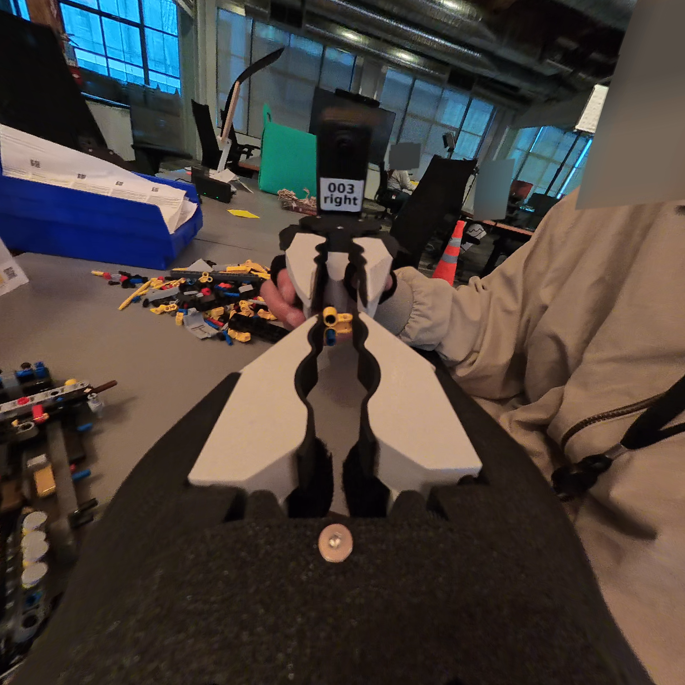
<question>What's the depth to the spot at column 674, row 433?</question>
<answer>201 mm</answer>
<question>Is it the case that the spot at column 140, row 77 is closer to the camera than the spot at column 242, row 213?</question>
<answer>No</answer>
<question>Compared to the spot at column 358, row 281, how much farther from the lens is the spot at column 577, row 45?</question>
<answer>3683 mm</answer>
